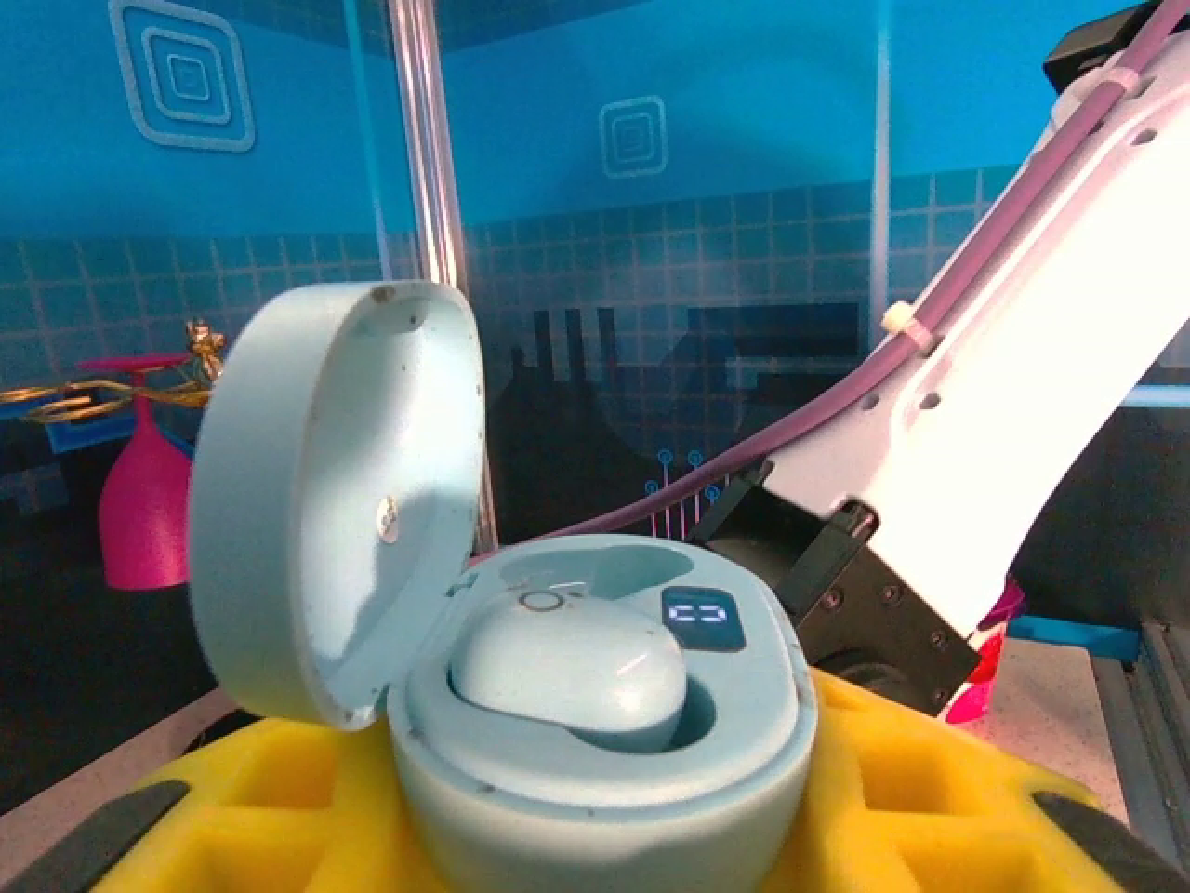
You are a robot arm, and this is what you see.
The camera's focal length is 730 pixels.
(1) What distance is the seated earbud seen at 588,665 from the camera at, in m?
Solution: 0.062 meters
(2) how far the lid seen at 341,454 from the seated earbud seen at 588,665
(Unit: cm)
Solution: 3.5 centimeters
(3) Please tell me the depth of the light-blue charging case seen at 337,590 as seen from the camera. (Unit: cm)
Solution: 7.2 centimeters
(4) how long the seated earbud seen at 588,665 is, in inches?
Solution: 0.8 inches
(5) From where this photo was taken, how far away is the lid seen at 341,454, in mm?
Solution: 76 millimeters
